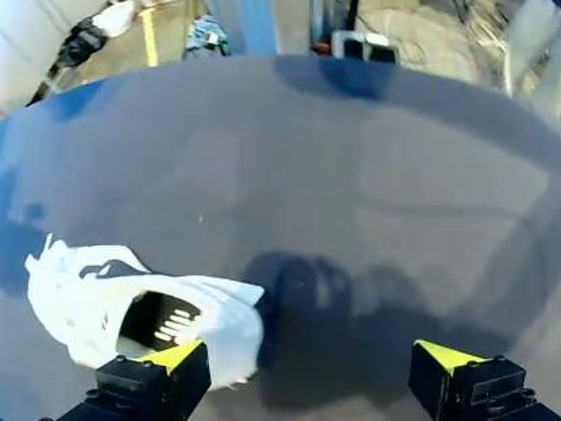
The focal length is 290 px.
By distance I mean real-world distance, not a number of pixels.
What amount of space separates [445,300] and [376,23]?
171.3cm

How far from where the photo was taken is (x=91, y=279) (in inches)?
7.53

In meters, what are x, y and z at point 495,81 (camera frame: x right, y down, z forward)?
(1.217, -0.804, 1.193)

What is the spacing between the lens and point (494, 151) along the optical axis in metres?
0.277

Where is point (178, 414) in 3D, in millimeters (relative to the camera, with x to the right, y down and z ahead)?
(-37, 67, 73)

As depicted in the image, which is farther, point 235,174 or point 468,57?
point 468,57

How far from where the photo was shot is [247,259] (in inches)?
10.48

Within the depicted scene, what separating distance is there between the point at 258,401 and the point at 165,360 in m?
0.194

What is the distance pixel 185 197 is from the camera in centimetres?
29.0

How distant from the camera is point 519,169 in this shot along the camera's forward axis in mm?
268

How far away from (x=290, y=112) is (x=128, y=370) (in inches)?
11.55

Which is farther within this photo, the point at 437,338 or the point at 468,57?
the point at 468,57

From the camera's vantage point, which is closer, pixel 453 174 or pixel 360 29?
pixel 453 174

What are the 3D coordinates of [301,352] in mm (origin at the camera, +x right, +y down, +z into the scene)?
(17, 129, 237)

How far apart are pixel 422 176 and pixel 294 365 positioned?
0.758ft

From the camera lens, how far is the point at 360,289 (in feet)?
0.816

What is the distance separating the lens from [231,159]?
29.8cm

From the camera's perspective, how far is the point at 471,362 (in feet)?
0.202

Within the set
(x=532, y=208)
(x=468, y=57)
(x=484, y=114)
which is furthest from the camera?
(x=468, y=57)

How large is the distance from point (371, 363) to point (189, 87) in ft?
1.250

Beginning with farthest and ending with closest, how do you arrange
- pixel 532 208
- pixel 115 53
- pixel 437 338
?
pixel 115 53 → pixel 532 208 → pixel 437 338

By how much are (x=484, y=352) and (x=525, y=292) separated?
3.51 inches

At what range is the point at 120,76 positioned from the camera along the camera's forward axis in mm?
363
